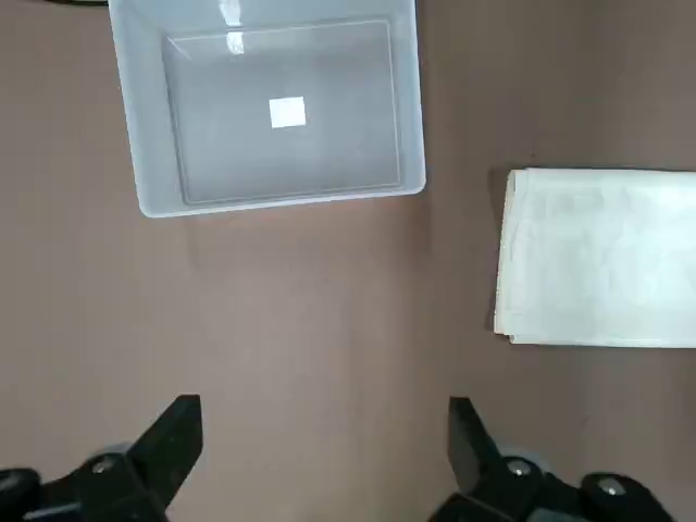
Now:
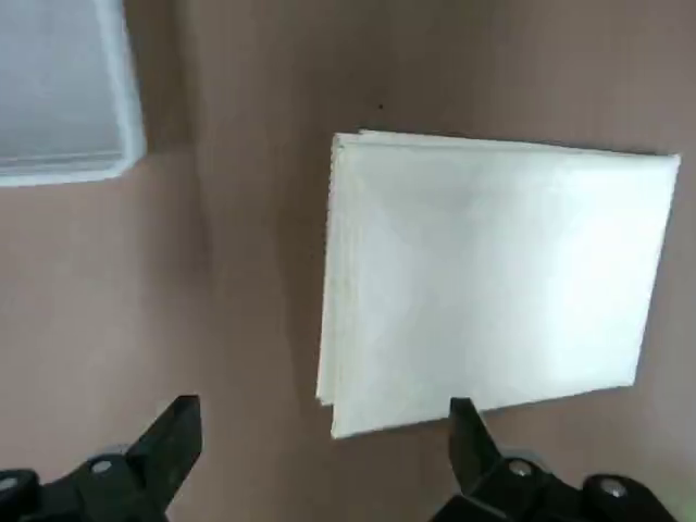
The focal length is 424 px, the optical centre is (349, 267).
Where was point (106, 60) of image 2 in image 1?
[396, 139]
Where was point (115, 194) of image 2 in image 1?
[394, 202]
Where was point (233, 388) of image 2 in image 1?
[443, 313]
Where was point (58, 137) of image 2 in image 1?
[372, 176]
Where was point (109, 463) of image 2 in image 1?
on the gripper
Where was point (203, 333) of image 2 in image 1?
[430, 279]
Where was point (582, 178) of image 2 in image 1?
[679, 191]
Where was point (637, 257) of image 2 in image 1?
out of view
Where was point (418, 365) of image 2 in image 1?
[557, 310]
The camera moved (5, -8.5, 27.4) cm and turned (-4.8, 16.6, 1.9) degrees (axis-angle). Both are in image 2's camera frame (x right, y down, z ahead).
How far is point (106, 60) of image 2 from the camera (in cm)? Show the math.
Same point in image 1: (396, 139)
Lens distortion: small
Corrected for the turn = (396, 139) rotated by (4.8, -16.6, -1.9) degrees = (267, 98)
Disparity in x = 267 - 106 = 161 px
Pixels from centre = 267 - 349 = -82 px
Depth = (focal length * move right - pixels from centre * move ahead) / disparity = (424 * 5 - (-82) * 27.4) / 161 = (2120 - (-2246.8)) / 161 = 4366.8 / 161 = 27.1 cm
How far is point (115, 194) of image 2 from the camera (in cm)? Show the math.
Same point in image 1: (394, 202)
Lens distortion: small
Corrected for the turn = (394, 202) rotated by (4.8, -16.6, -1.9) degrees = (267, 164)
Disparity in x = 267 - 115 = 152 px
Pixels from centre = 267 - 349 = -82 px
Depth = (focal length * move right - pixels from centre * move ahead) / disparity = (424 * 5 - (-82) * 27.4) / 152 = (2120 - (-2246.8)) / 152 = 4366.8 / 152 = 28.7 cm
